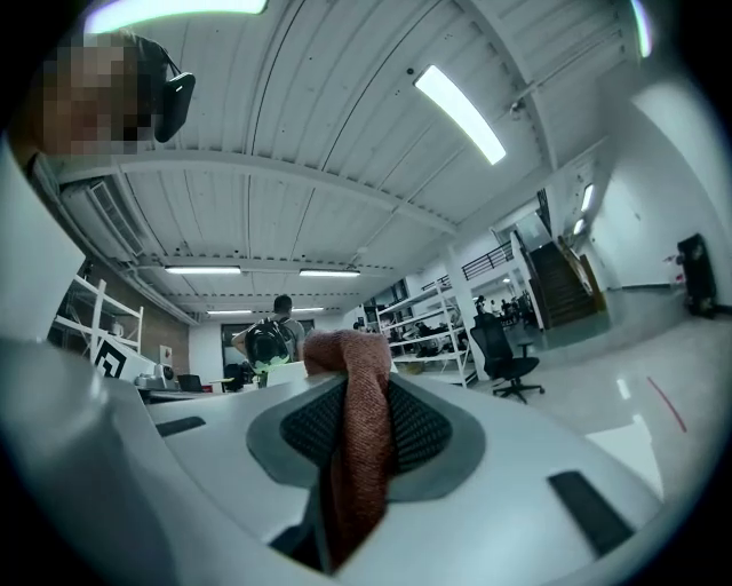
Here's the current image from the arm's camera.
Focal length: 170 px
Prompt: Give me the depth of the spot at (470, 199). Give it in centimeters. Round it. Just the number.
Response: 242

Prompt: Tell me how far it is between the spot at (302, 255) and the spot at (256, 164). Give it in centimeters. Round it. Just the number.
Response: 196

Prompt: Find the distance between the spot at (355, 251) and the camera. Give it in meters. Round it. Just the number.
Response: 3.36

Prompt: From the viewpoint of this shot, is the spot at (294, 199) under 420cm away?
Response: yes

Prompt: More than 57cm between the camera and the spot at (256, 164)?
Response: yes

